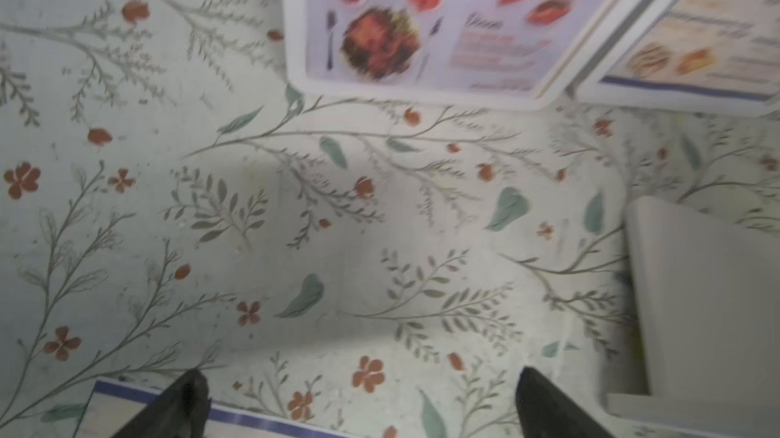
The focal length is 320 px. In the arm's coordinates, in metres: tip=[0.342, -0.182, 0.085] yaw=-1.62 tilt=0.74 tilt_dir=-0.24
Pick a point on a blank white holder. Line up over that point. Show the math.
Blank white holder: at (724, 281)
Going straight down, the gripper lands at: (335, 345)
Error right in the picture ≈ 0.247 m
Error up in the picture ≈ 0.030 m
Picture right, in the arm's axes = (cos(yaw), sin(yaw)) = (cos(-1.62), sin(-1.62)) = (-0.049, -0.999)
Picture up, in the arm's axes = (-sin(yaw), cos(yaw)) = (0.999, -0.049)
Move = error right * picture right + error up * picture up = 0.247 * (-0.049, -0.999) + 0.030 * (0.999, -0.049) = (0.018, -0.248) m
New position = tip + move = (0.342, -0.182) + (0.018, -0.248) = (0.360, -0.430) m
Distance to move = sqrt(0.018^2 + (-0.248)^2) = 0.249 m
Already lined up (within 0.02 m)? 0.249 >= 0.02, so no
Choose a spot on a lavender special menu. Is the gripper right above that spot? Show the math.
Lavender special menu: at (461, 5)
Going straight down, the gripper lands at: (335, 345)
Error right in the picture ≈ 0.048 m
Error up in the picture ≈ 0.143 m
Picture right, in the arm's axes = (cos(yaw), sin(yaw)) = (cos(-1.62), sin(-1.62)) = (-0.049, -0.999)
Picture up, in the arm's axes = (-sin(yaw), cos(yaw)) = (0.999, -0.049)
Move = error right * picture right + error up * picture up = 0.048 * (-0.049, -0.999) + 0.143 * (0.999, -0.049) = (0.141, -0.055) m
New position = tip + move = (0.342, -0.182) + (0.141, -0.055) = (0.483, -0.237) m
Distance to move = sqrt(0.141^2 + (-0.055)^2) = 0.151 m
Lined up (within 0.02 m)? 0.151 >= 0.02, so no
